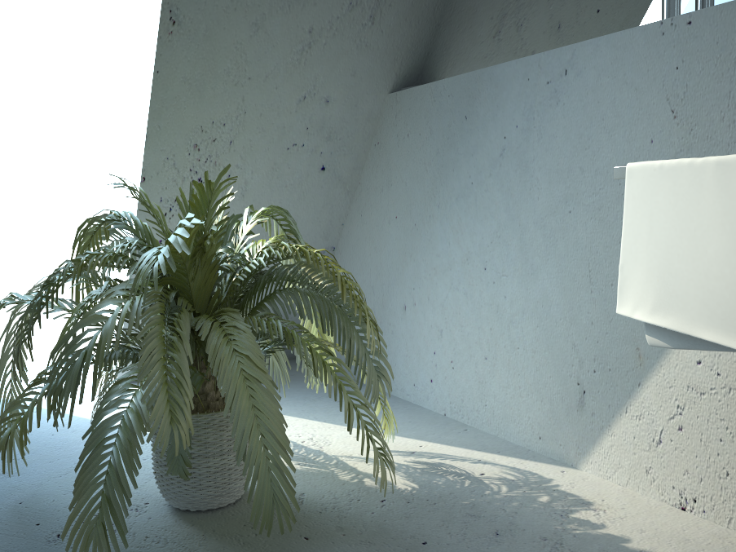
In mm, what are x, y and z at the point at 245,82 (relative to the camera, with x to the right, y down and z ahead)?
(-436, -688, 2562)

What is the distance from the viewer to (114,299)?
1.63m

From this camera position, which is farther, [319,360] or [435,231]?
[435,231]

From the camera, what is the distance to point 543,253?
2.21 meters

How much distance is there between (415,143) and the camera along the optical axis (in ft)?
8.99

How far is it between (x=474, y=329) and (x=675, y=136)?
98 cm

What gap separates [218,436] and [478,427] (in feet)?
3.41

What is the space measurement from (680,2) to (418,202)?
46.1 inches

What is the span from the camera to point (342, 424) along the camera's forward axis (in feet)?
8.61

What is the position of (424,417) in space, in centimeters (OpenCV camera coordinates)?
(21, 52, 269)

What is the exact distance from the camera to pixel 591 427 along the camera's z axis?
82.4 inches

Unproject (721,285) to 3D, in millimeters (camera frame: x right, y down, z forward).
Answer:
(721, 20, 1493)

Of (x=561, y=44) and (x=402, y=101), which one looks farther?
(x=402, y=101)

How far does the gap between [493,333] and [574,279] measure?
1.36ft

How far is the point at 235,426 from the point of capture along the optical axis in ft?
5.02

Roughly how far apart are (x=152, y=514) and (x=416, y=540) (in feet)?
2.28

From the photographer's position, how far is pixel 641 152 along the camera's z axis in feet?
6.16

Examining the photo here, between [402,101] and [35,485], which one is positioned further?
[402,101]

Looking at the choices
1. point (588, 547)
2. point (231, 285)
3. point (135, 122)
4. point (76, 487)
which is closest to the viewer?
point (76, 487)

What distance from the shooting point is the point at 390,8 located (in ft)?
8.59

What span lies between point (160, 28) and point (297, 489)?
4.90 feet

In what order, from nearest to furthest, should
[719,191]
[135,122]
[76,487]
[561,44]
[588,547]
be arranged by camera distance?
[76,487] < [719,191] < [588,547] < [561,44] < [135,122]

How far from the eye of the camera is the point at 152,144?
8.41 feet
